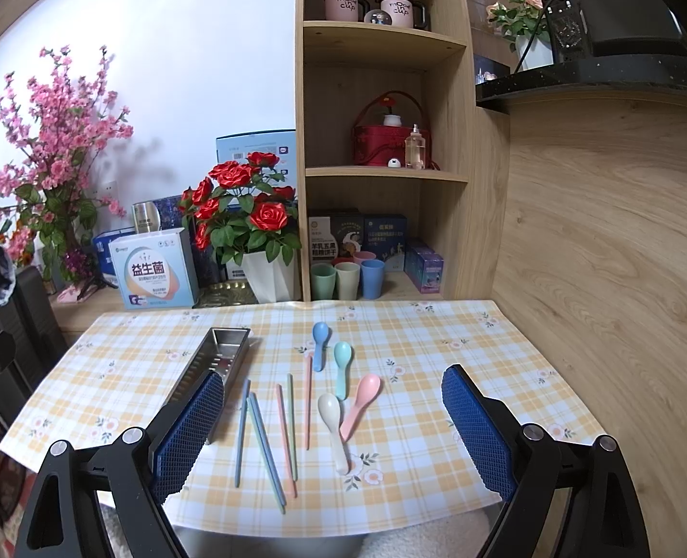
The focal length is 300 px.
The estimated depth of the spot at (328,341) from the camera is 64.1 cm.
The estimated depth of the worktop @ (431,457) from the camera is 36.3 cm.
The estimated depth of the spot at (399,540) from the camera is 24.6 cm.
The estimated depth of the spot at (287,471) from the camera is 34.1 cm.
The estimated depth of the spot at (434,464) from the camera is 35.1 cm.
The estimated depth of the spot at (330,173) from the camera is 64.9 cm.
